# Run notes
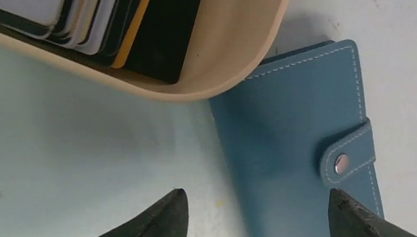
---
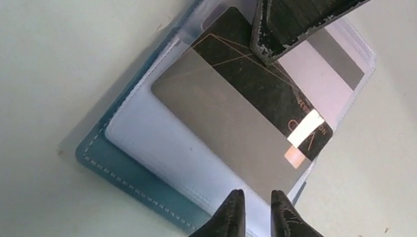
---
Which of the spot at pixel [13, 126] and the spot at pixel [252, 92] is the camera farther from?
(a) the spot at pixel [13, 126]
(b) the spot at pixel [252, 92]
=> b
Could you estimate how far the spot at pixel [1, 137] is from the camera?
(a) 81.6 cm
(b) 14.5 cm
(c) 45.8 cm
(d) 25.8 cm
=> b
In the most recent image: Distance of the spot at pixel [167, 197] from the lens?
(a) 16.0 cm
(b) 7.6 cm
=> a
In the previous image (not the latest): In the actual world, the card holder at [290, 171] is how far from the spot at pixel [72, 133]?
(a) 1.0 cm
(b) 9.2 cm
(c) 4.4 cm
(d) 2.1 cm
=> b
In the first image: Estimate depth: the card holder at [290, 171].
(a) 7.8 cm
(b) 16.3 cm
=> b
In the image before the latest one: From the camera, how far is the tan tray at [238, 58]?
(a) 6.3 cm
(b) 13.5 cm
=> b
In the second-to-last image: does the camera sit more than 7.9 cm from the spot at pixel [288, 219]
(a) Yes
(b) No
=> a
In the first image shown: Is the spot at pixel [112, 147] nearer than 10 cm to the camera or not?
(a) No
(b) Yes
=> a
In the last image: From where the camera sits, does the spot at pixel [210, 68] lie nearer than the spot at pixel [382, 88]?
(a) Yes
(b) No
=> a
